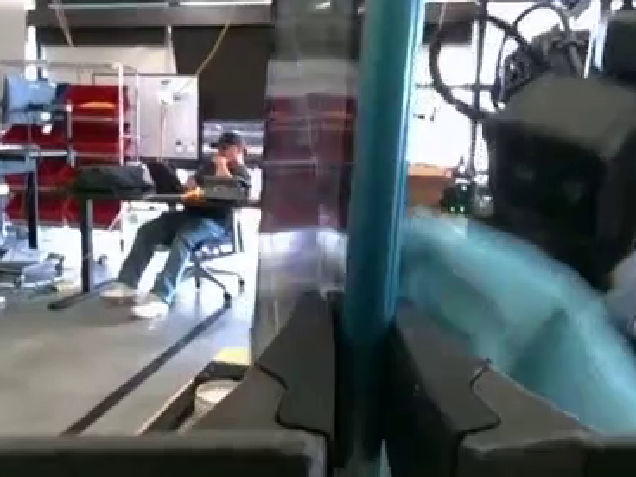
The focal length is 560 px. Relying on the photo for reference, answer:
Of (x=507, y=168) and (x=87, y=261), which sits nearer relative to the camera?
(x=507, y=168)

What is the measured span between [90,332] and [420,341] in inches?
131.16

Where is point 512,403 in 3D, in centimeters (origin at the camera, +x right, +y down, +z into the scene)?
(2.2, 1.9, 6.5)

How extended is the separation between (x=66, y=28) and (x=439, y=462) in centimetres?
555.2

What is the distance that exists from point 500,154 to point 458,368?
12.9 cm

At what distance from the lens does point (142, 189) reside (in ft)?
11.61

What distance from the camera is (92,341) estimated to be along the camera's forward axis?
2996mm

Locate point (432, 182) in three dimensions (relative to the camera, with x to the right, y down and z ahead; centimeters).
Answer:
(48.8, -23.9, 239.4)

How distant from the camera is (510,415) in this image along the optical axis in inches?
2.46

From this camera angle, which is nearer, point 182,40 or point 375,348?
point 375,348

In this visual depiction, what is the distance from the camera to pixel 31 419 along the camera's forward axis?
217.0 centimetres

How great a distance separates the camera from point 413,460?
7.0cm

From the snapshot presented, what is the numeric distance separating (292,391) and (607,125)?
14.1cm

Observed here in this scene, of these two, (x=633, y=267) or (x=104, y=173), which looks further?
(x=104, y=173)

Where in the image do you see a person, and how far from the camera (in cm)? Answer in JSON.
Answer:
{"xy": [196, 209], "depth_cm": 357.5}

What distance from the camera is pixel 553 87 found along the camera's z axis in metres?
0.18

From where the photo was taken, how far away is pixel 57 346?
2.91 meters

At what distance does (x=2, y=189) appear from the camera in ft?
11.57
